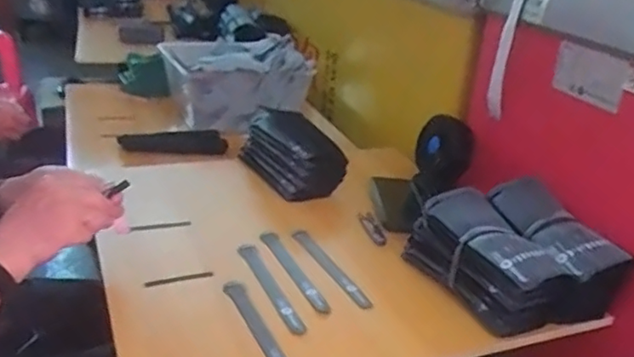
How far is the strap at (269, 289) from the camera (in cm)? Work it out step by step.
Edge pixels: (244, 245), (302, 334)
Physical size ≈ 13.2 cm
Size in pixels = sqrt((302 - 244)^2 + (334 - 245)^2) = 106 px
Focal length ≈ 610 px
Distance from the camera = focal length * physical size / size in pixels = 610 * 13.2 / 106 = 76.0 cm
